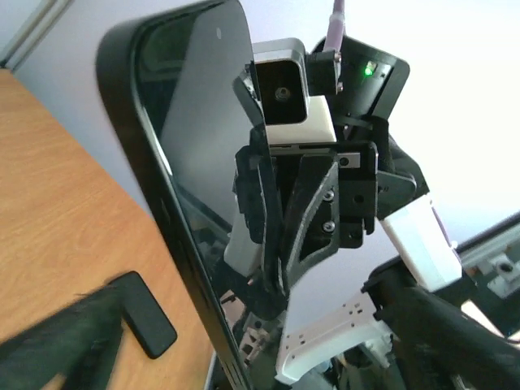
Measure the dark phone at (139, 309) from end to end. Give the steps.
Physical size ~ 14.8 cm
Opposite edges: (118, 276), (165, 349)
Size in the image = sqrt((165 - 118)**2 + (349 - 276)**2) = 87 px
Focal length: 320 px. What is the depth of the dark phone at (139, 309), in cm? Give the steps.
Distance from the camera = focal length * physical size / size in the image = 320 * 14.8 / 87 = 54.4 cm
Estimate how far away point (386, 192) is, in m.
0.28
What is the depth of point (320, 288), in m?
0.85
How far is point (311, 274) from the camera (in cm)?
83.7
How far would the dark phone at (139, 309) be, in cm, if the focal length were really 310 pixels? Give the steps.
Distance from the camera = focal length * physical size / size in the image = 310 * 14.8 / 87 = 52.7 cm
